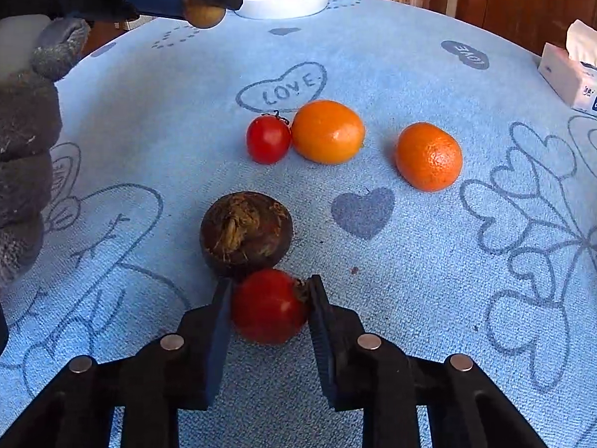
Could you tell me the width of the smaller red tomato?
A: 4cm
B: 3cm

B: 3cm

How far do you reckon the orange kumquat seen at (328,132) is from the smaller red tomato seen at (268,140)?
A: 3cm
B: 2cm

A: 3cm

What is the depth value of the smaller red tomato?
A: 40cm
B: 62cm
C: 16cm
D: 26cm

C: 16cm

